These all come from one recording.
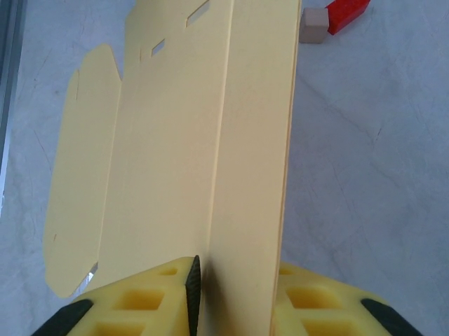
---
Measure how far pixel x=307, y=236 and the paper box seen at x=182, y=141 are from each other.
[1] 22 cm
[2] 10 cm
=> [1]
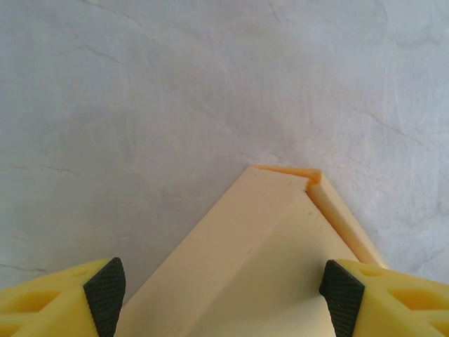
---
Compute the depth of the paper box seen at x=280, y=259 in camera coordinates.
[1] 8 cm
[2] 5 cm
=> [1]
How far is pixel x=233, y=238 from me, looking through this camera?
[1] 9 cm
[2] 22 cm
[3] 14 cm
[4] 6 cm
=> [1]
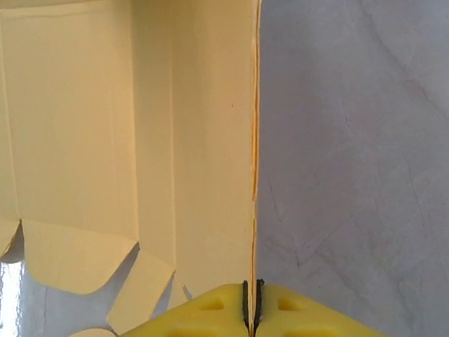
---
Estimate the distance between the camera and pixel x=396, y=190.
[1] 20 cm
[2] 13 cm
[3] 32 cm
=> [3]
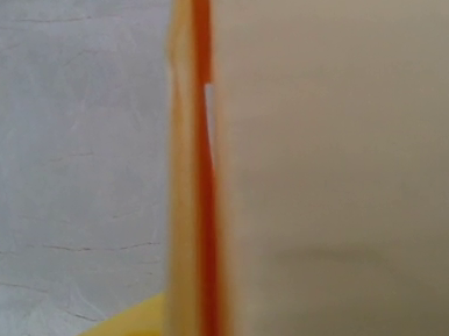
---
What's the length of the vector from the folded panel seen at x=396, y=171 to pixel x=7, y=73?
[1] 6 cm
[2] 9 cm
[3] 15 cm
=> [3]
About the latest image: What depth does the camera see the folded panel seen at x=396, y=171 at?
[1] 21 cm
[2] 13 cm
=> [2]
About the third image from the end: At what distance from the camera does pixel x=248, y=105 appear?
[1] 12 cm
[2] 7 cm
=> [1]
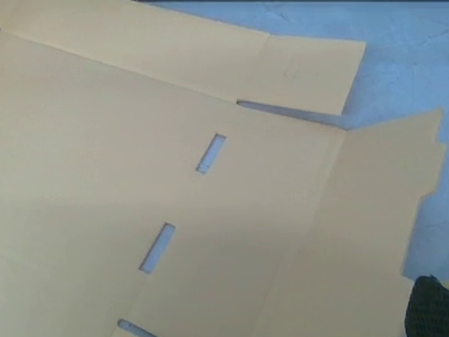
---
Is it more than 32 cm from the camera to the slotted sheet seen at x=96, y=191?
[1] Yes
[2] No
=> [2]
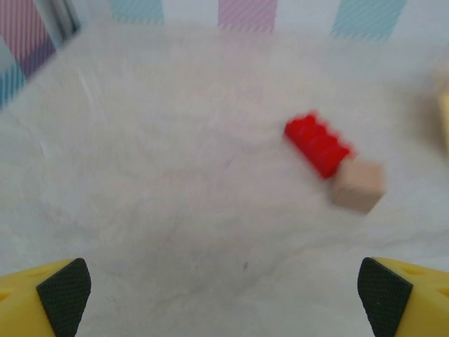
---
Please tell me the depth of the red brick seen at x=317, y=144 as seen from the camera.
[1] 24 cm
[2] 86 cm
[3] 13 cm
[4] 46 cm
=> [1]
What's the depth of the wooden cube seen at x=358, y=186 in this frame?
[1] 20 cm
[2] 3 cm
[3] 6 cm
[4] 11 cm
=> [1]
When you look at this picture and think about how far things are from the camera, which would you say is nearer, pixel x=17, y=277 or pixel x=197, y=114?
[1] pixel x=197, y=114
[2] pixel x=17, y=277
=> [2]
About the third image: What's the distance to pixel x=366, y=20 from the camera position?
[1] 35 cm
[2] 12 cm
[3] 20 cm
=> [1]
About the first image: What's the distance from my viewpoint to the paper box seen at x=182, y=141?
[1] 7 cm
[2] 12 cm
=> [2]
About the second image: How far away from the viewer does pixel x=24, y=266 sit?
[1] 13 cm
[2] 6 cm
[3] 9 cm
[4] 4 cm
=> [3]
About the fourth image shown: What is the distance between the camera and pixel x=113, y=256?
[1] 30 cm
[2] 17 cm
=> [2]
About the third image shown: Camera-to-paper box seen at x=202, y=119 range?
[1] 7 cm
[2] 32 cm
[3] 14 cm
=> [3]
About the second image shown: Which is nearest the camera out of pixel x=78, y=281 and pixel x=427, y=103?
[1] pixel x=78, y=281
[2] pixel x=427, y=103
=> [1]
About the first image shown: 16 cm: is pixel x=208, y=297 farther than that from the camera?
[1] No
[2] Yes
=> [1]
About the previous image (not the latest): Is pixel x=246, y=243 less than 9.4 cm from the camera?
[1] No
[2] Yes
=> [1]
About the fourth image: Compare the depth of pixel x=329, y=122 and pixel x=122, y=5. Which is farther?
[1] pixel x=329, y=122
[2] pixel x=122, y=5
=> [2]
